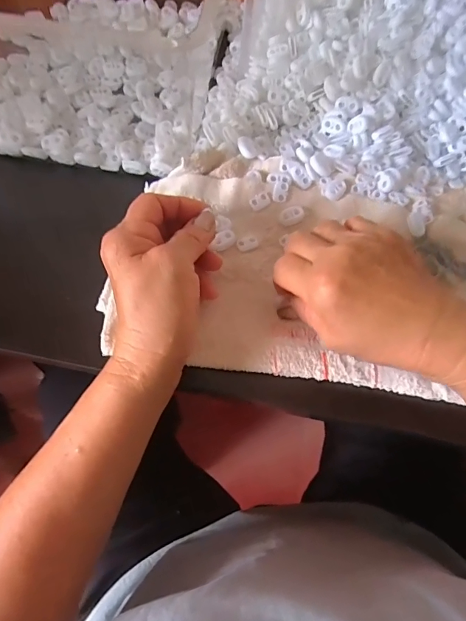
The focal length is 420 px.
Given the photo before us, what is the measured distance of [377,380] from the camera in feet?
1.006

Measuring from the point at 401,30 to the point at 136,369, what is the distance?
41.0 cm

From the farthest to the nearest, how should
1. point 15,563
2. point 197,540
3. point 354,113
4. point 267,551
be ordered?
point 354,113
point 197,540
point 267,551
point 15,563

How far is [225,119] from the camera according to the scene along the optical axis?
0.390 meters

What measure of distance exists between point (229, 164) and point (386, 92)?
178mm

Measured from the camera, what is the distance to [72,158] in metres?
0.385

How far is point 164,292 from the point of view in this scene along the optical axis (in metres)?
0.254

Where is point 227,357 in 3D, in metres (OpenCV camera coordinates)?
(-0.004, 0.035, 0.311)

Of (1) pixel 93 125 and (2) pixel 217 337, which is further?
(1) pixel 93 125

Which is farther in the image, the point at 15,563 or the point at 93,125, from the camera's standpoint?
the point at 93,125

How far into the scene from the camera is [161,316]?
255 mm

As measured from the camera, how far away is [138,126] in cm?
40.6

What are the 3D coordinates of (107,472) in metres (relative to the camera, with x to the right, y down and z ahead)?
(-0.078, 0.101, 0.260)

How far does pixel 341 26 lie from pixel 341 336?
0.335 metres

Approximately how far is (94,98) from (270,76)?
179 millimetres

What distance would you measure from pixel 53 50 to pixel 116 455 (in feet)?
1.407

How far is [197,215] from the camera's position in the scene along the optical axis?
0.305m

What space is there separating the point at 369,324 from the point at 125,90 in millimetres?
358

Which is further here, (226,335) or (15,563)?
(226,335)

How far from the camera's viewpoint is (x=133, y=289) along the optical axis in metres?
0.257

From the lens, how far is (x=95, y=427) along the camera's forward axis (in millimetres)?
251

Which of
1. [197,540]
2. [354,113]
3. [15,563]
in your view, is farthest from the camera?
[354,113]

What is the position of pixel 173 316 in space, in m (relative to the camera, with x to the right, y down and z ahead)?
(-0.036, 0.003, 0.257)
